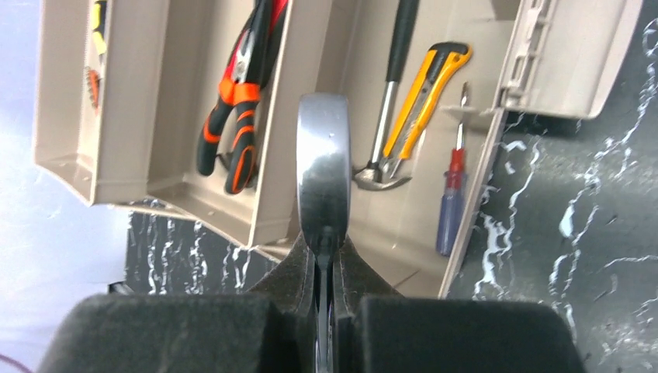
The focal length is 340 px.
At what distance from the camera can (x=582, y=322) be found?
0.904 ft

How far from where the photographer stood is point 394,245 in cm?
36.7

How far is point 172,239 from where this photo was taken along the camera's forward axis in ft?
2.06

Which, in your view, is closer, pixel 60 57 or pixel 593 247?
pixel 593 247

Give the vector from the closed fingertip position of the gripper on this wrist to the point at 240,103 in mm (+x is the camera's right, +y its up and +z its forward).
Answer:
(-63, 87, 121)

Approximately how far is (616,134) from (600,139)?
0.01 metres

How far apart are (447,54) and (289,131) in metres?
0.17

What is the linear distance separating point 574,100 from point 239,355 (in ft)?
0.79

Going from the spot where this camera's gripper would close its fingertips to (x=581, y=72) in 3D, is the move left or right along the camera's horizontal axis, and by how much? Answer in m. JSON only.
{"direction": "right", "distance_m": 0.158}

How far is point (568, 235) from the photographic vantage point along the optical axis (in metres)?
0.28

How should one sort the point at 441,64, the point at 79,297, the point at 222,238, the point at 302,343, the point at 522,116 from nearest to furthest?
the point at 302,343, the point at 522,116, the point at 441,64, the point at 222,238, the point at 79,297

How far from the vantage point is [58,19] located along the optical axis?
13.77 inches

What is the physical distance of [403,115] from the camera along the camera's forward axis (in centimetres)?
34.4

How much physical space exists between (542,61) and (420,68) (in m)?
0.14

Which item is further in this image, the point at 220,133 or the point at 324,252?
the point at 220,133

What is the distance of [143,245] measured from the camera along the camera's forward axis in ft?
2.27

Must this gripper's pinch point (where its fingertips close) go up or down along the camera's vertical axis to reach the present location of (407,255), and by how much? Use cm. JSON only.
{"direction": "down", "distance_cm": 5.2}

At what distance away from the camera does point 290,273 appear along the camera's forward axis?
3.56 inches

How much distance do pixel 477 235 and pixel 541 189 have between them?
6.9cm

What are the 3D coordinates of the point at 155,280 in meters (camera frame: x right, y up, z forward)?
(-0.346, -0.179, 0.665)

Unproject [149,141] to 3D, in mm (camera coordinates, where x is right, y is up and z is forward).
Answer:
(-162, 44, 300)

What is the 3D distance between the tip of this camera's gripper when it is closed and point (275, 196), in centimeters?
12.9

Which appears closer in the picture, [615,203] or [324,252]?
[324,252]

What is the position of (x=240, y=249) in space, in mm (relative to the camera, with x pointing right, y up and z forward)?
(-138, -92, 519)

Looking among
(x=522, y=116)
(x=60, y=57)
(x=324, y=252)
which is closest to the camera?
(x=324, y=252)

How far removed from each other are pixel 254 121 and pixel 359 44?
0.18m

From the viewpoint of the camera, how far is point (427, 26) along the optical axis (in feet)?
1.11
